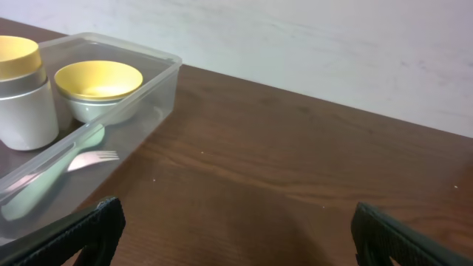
Horizontal alignment with the yellow bowl at <96, 80> requires moving which way, left or right?
Answer: left
Distance the end effector must still advance to draw level with the container at <43, 191> (millimetres)? Number only.
Answer: 88
I need to line up with the container at <43, 191>. How far sideways (millimetres)?
Answer: 161 left
So how far away from us is the yellow bowl at <96, 80> in this picture (millimetres)? Number only.
Answer: 389
